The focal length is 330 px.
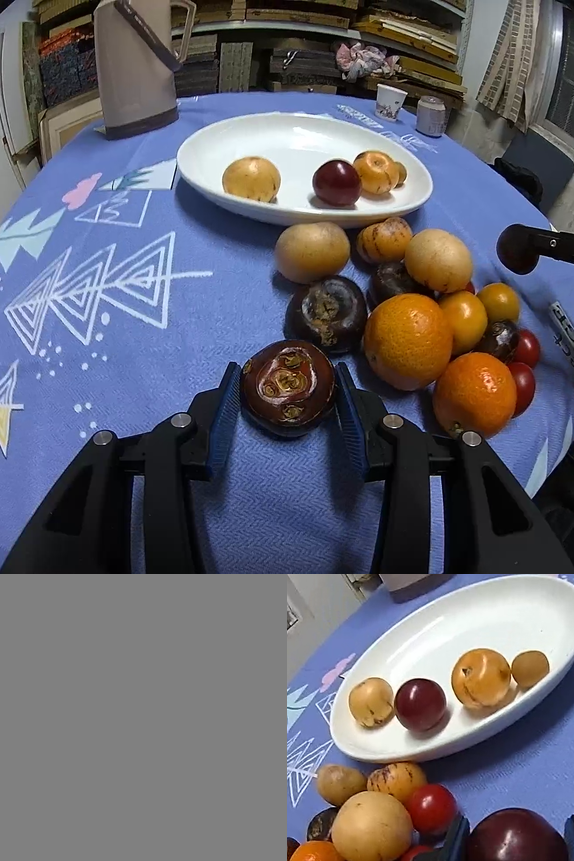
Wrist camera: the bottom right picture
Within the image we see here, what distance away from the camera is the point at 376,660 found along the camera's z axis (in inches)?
15.02

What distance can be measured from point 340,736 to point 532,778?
17.2 centimetres

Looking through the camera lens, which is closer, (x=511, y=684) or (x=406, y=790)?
(x=406, y=790)

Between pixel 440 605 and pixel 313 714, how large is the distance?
225 mm

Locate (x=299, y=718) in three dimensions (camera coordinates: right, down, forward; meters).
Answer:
(-0.198, -0.002, 0.470)

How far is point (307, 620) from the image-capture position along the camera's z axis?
4.918 ft

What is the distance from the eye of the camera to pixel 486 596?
0.363m

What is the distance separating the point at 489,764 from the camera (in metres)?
0.215

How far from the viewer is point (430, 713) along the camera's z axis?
243 millimetres

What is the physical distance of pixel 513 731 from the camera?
0.224 meters

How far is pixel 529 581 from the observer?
31.9 centimetres

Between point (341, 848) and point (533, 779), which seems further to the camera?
point (533, 779)

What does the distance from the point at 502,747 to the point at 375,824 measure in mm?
103

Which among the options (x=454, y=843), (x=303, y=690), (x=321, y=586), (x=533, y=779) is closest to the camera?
(x=454, y=843)

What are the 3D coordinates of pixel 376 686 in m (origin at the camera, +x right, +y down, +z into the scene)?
(-0.049, -0.029, 0.296)

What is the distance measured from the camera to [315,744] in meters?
0.375

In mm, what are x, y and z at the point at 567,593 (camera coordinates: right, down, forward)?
(118, -116, 267)

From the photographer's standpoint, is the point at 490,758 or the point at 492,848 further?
the point at 490,758

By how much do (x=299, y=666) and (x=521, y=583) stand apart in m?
1.361

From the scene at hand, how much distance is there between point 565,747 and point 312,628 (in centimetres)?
154.4

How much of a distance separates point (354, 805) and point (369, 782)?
0.038 m

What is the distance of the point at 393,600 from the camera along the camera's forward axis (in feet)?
2.165

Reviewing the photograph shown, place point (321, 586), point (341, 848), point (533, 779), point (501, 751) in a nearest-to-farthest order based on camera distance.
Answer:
point (341, 848) < point (533, 779) < point (501, 751) < point (321, 586)
